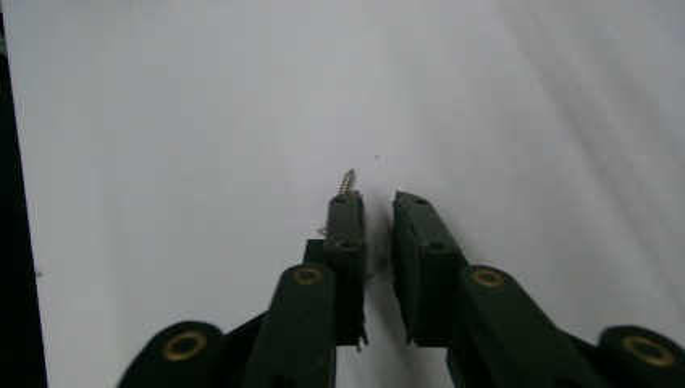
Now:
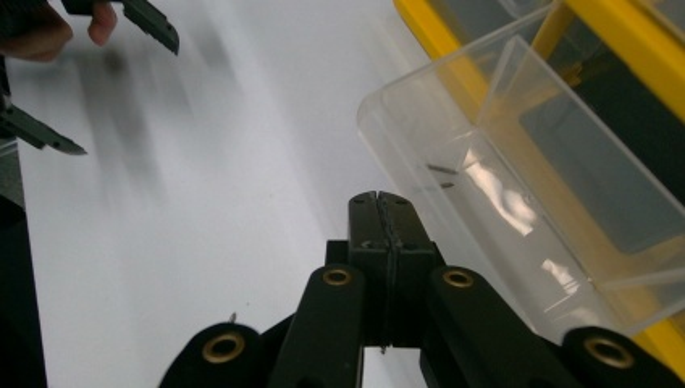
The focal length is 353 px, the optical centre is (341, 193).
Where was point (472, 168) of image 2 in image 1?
out of view
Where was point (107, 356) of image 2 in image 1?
[125, 230]
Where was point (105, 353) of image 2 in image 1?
[122, 225]
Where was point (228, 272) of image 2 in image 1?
[337, 105]
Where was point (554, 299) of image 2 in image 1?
out of view
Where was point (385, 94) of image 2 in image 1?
out of view
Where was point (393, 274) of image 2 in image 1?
on the gripper
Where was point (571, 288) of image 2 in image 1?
out of view
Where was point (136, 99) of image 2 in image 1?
out of view
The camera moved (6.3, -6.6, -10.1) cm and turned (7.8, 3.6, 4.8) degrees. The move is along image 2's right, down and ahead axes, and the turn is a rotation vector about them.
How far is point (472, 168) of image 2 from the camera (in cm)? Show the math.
Match in image 1: out of view, so can't triangulate
Depth: about 23.7 cm
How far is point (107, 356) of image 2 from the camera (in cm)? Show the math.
Match in image 1: (125, 230)
Lens distortion: small
With the camera's turn undone = (125, 230) rotated by (-7.8, -3.6, -4.8) degrees = (93, 303)
Shift in y = 303 - 356 = -53 px
Pixels from centre = 303 - 193 = 110 px
Depth = (focal length * move down - pixels from centre * move ahead) / shift = (353 * (-6.6) - 110 * (-10.1)) / (-53) = (-2329.8 - (-1111)) / (-53) = -1218.8 / (-53) = 23.0 cm
